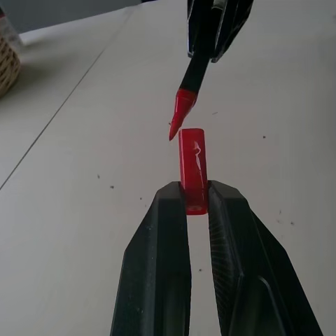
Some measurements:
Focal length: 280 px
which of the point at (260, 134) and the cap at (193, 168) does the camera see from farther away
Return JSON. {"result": "point at (260, 134)"}
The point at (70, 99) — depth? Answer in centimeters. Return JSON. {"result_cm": 35.5}
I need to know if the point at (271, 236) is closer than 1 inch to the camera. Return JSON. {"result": false}
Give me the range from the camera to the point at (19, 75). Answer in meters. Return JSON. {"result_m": 0.459}
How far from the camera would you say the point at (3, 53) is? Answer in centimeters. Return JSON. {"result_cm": 39.0}
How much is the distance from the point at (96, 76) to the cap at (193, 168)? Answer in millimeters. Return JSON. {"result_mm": 326}
